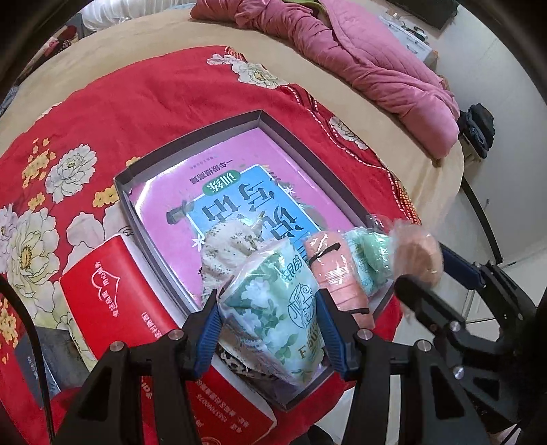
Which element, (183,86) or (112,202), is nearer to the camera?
(112,202)

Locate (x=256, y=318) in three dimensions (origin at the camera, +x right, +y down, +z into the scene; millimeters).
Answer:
(-7, 38, 96)

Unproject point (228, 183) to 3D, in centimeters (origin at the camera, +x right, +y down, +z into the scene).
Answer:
(-5.1, -6.6, 24.2)

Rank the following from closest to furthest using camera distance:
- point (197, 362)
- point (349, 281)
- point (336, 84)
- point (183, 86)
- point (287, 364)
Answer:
point (197, 362) < point (287, 364) < point (349, 281) < point (183, 86) < point (336, 84)

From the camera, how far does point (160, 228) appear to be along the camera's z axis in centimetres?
20.4

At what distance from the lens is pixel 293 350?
0.326ft

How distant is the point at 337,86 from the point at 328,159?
33.0cm

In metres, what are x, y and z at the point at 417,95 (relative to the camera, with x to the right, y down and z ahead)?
(0.382, -0.376, 0.348)

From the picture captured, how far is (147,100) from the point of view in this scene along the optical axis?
0.263m

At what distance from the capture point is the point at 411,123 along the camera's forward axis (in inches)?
15.99

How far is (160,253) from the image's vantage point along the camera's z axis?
0.195m

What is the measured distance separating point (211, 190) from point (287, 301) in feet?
0.577

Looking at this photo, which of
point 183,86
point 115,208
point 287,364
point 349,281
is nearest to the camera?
point 287,364

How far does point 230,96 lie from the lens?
0.290 meters

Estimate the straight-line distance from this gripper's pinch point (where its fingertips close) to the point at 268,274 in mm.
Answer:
33

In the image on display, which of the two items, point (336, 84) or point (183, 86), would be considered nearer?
point (183, 86)

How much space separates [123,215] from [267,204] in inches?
6.78

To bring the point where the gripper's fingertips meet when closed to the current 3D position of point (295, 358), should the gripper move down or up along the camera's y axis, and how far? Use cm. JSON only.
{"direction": "down", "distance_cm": 2.9}

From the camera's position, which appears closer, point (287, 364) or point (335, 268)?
point (287, 364)

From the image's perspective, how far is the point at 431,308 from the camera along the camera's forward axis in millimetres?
88

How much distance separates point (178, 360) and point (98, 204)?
0.237 meters

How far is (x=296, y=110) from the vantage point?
310 millimetres

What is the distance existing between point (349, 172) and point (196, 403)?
0.326 m

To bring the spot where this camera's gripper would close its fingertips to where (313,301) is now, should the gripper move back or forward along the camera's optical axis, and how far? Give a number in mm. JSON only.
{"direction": "back", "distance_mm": 18}

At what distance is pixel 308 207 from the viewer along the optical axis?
257 mm

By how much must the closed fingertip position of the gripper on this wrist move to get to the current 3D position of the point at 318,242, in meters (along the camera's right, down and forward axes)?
(0.039, -0.032, 0.040)

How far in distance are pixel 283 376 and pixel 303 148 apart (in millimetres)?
256
